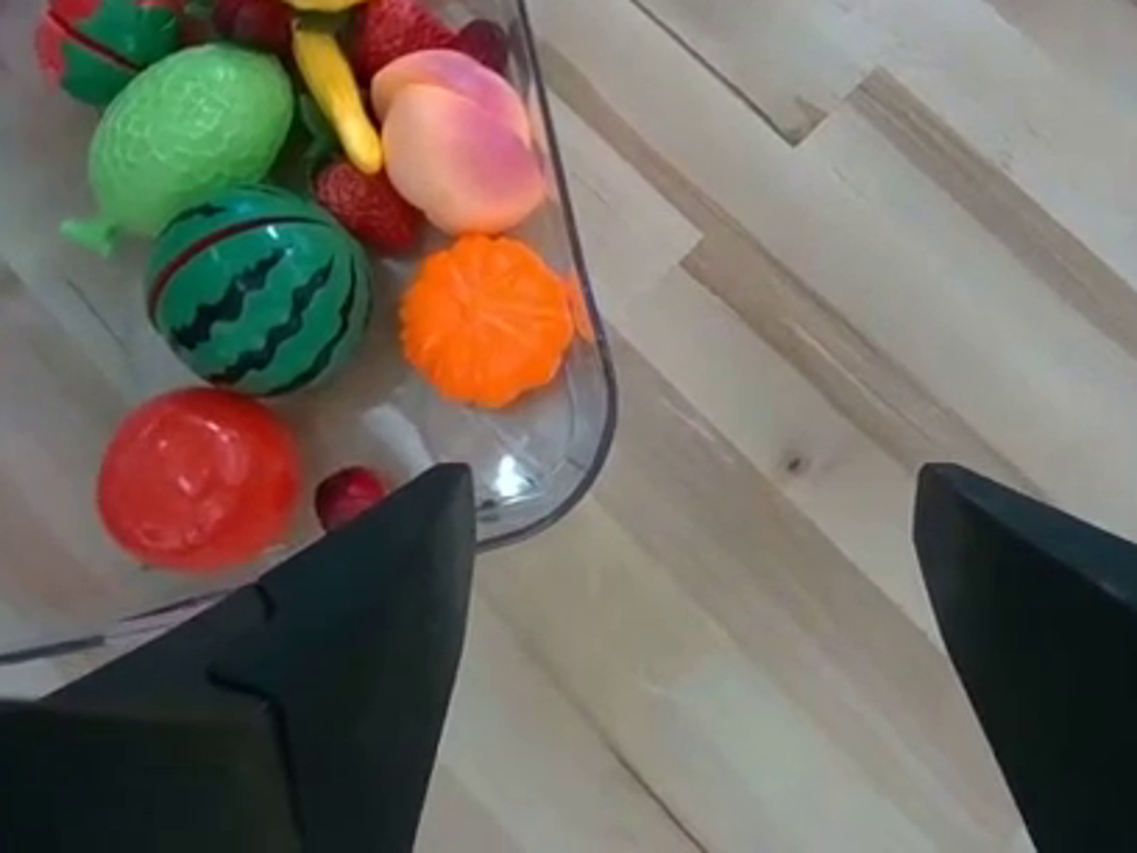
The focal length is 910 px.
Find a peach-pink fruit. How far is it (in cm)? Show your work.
Location: (461, 143)
Edge pixels: (426, 51), (486, 231)
Size in pixels = √((486 - 426)² + (231 - 51)²) = 190 px
Physical size ≈ 5.9 cm
Distance = focal length × physical size / size in pixels = 910 × 5.9 / 190 = 28.3 cm
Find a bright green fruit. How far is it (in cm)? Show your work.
Location: (188, 124)
Edge pixels: (89, 183), (289, 78)
Size in pixels = √((289 - 89)² + (183 - 78)²) = 226 px
Physical size ≈ 6.7 cm
Distance = focal length × physical size / size in pixels = 910 × 6.7 / 226 = 27.0 cm
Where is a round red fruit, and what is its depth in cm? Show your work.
Location: (196, 478)
Edge pixels: (199, 388), (199, 572)
Size in pixels = 572 - 388 = 184 px
Physical size ≈ 5.2 cm
Distance = focal length × physical size / size in pixels = 910 × 5.2 / 184 = 25.7 cm
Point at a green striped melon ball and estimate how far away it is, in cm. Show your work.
Location: (260, 291)
Edge pixels: (184, 216), (334, 366)
Size in pixels = √((334 - 184)² + (366 - 216)²) = 212 px
Physical size ≈ 5.7 cm
Distance = focal length × physical size / size in pixels = 910 × 5.7 / 212 = 24.5 cm
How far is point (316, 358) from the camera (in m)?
0.257
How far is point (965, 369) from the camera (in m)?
0.299
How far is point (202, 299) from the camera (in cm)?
24.3
